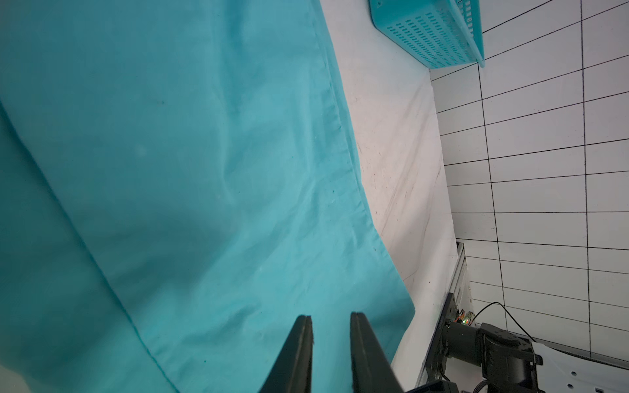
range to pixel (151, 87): 10.8 cm
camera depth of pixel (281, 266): 15.7 cm
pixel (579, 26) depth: 41.4 cm
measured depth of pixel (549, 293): 58.0 cm
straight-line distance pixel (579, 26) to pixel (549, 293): 57.6 cm
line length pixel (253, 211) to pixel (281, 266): 4.4 cm
